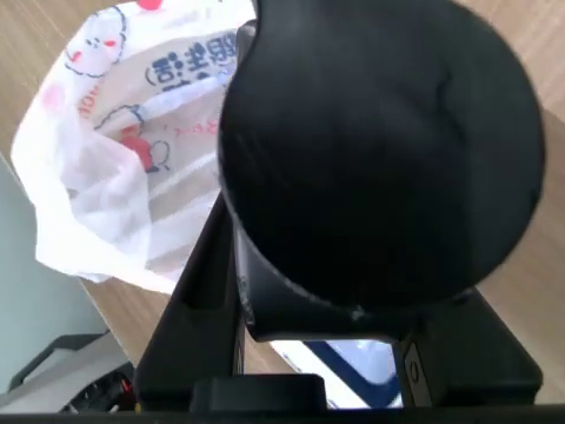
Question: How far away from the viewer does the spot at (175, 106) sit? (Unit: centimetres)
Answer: Looks like 39.7 cm.

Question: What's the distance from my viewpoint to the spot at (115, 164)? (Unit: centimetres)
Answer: About 36.3 cm from the camera.

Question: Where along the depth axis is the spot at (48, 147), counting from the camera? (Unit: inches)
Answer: Roughly 12.3 in from the viewpoint.

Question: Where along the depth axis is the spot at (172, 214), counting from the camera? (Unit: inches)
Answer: 14.4 in or so.

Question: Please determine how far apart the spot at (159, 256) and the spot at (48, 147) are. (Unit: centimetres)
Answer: They're about 12.9 cm apart.

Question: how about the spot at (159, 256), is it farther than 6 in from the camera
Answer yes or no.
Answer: yes

